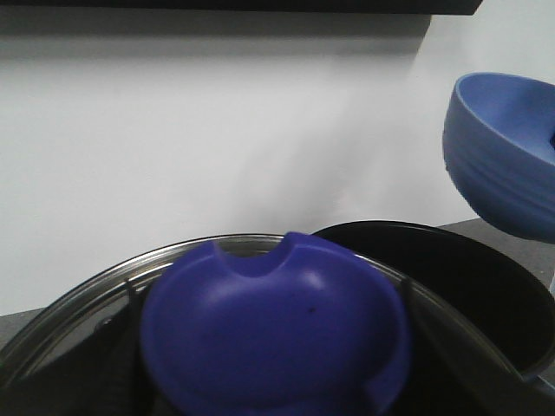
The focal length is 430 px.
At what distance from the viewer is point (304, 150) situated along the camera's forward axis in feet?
1.686

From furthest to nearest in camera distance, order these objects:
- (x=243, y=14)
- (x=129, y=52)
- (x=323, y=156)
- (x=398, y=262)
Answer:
(x=323, y=156) > (x=243, y=14) > (x=129, y=52) > (x=398, y=262)

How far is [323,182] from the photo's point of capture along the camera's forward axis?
1.773 feet

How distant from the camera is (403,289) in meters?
0.113

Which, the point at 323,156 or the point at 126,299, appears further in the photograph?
the point at 323,156

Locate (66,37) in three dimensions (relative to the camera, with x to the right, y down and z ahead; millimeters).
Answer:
(-186, -135, 379)

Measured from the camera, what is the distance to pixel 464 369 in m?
0.082

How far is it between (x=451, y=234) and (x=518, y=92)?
116 mm

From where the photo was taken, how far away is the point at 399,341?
0.097m

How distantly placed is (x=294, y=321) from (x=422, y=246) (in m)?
0.275

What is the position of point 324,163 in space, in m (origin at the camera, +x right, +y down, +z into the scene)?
(0.058, -0.034, 0.531)

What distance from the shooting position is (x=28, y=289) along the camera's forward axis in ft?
1.483

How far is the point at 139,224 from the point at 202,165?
94 mm

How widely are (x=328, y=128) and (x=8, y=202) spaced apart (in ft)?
1.132

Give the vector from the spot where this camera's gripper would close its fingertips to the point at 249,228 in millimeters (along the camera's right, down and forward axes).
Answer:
(-35, 13, 410)

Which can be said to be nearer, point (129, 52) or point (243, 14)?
point (129, 52)

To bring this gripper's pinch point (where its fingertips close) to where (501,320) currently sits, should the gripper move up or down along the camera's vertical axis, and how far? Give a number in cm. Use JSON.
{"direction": "down", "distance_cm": 6.2}

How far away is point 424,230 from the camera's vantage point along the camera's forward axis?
13.75 inches

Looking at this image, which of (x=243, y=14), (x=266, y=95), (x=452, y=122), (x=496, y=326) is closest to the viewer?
(x=452, y=122)

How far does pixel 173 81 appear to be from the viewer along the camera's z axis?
427mm

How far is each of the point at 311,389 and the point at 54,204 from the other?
40.6cm

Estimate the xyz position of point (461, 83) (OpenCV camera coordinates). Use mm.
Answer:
(124, -72, 290)

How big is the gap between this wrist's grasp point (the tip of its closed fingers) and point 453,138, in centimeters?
20.4

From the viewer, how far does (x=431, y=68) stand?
0.540m

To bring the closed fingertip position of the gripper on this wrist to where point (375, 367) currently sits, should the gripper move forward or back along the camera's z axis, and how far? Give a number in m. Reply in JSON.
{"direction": "back", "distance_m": 0.022}

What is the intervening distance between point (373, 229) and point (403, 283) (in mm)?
255
